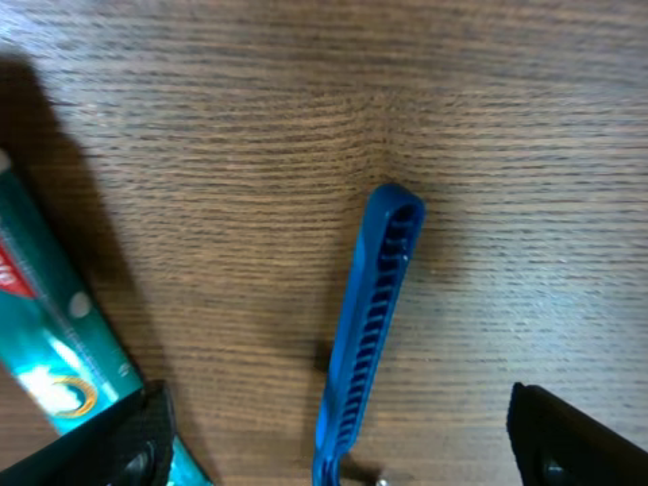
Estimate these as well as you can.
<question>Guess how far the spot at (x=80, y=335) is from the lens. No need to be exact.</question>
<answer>0.11 m</answer>
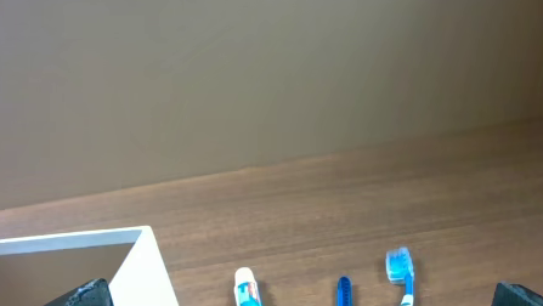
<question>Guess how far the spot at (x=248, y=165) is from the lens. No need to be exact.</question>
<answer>0.64 m</answer>
